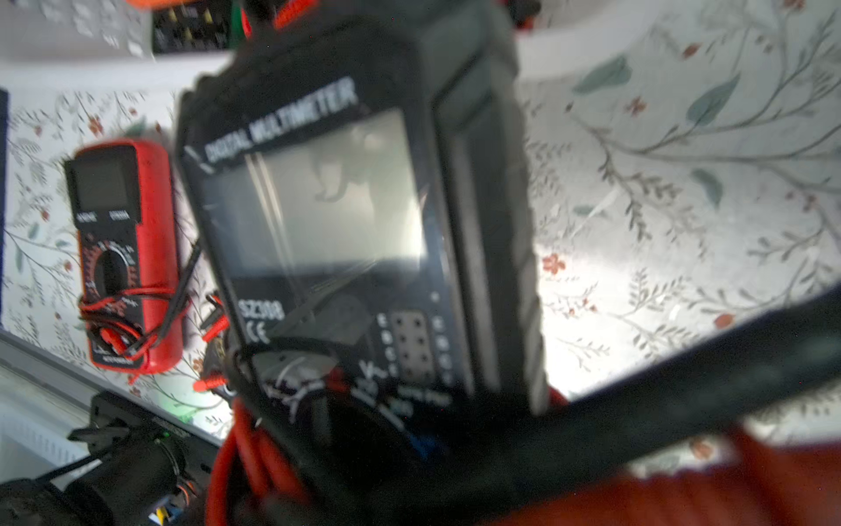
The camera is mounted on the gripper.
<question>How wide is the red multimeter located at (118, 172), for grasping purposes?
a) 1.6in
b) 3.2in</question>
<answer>b)</answer>
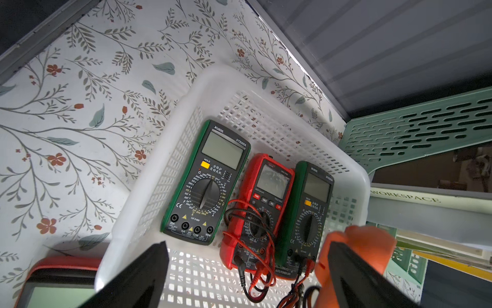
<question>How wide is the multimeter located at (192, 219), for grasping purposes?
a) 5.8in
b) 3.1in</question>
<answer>b)</answer>
